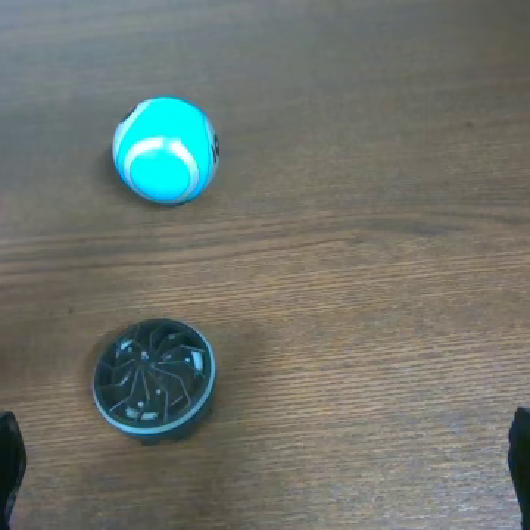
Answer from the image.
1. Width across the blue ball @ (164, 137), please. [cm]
5.7cm
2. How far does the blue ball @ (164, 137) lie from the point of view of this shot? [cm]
25.2cm
